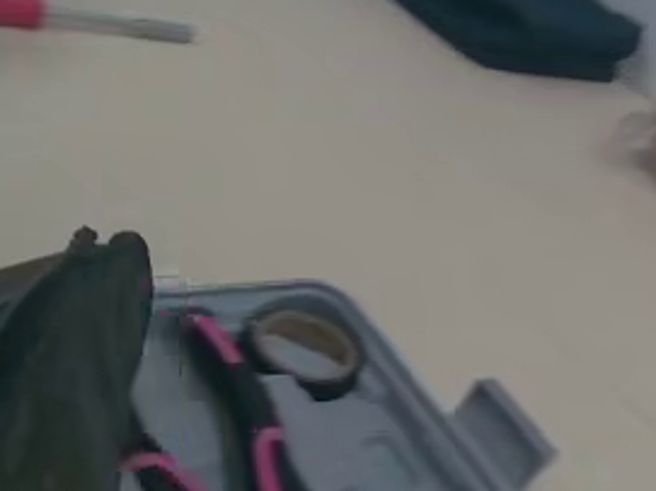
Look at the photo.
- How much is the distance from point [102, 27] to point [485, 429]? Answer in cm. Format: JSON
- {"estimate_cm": 34.1}
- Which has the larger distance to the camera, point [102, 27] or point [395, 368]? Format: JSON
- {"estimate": "point [102, 27]"}
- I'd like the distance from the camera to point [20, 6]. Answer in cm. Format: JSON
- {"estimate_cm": 50.9}
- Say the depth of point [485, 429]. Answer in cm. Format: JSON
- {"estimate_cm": 32.1}
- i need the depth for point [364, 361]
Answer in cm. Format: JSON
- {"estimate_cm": 35.3}
